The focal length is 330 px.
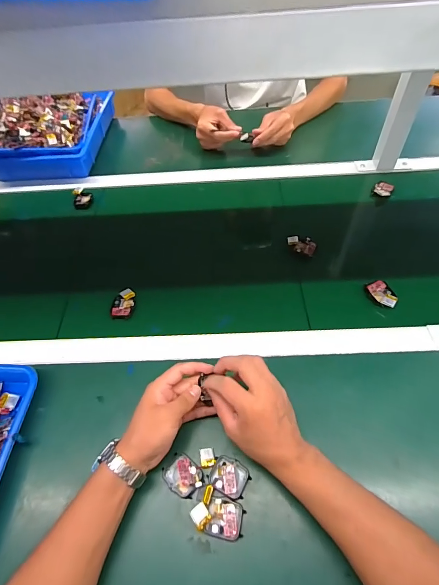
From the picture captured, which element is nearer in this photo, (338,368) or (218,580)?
(218,580)

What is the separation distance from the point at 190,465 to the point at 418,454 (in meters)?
0.286

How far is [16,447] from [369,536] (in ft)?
1.377

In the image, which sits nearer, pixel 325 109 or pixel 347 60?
pixel 347 60

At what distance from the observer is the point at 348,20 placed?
21.2 centimetres

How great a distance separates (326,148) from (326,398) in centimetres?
69.4

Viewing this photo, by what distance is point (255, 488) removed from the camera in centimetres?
40.1

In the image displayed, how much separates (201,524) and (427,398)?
332 millimetres

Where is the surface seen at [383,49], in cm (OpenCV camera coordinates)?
(11.1, -16.4, 22.5)

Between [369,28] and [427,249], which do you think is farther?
[427,249]

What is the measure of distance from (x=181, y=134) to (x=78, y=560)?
2.817 feet

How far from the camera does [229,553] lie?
1.210 ft

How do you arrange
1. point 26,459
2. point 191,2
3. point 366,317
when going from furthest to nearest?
point 366,317, point 26,459, point 191,2

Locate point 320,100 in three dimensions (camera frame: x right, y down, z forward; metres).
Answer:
(0.252, -0.481, 0.832)

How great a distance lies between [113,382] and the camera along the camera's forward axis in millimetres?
487

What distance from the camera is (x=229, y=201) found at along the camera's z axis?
83.7 centimetres

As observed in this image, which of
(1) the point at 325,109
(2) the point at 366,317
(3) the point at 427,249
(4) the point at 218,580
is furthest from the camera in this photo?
(1) the point at 325,109

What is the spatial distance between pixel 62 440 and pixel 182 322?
0.243 m

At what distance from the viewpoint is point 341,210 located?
1151 millimetres

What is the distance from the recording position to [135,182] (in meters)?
0.752

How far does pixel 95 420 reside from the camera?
45.5 cm

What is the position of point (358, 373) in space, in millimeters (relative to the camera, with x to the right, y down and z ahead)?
(198, 116, 475)

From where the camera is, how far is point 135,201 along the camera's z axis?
0.735 metres
